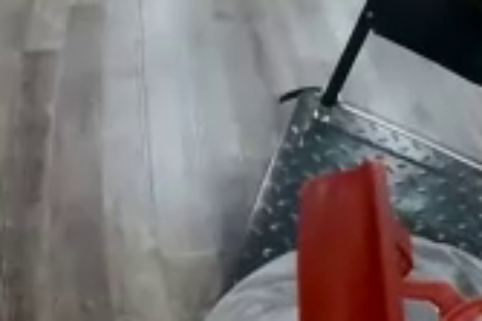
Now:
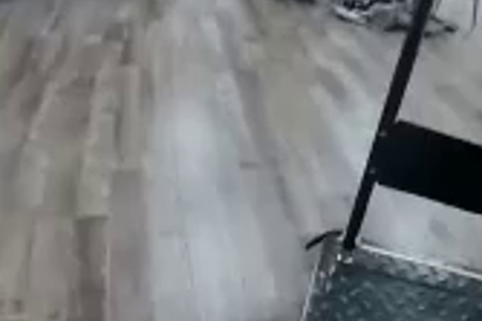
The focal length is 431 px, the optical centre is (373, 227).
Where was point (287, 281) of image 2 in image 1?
[253, 140]
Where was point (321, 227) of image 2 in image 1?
[298, 83]
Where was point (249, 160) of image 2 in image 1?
[224, 11]
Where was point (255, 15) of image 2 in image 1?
out of view
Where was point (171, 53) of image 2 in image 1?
out of view
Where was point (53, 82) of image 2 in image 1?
out of view
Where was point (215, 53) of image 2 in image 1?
out of view
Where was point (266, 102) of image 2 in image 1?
out of view
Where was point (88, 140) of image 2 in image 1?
out of view
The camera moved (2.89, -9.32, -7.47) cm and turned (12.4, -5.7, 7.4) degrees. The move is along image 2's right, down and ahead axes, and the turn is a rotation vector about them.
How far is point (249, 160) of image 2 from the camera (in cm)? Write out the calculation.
In image 1: (224, 11)
Lens distortion: too large to triangulate
Depth ≈ 137.9 cm
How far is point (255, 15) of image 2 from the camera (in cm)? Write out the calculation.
In image 1: out of view, so can't triangulate
Depth ≈ 234.3 cm
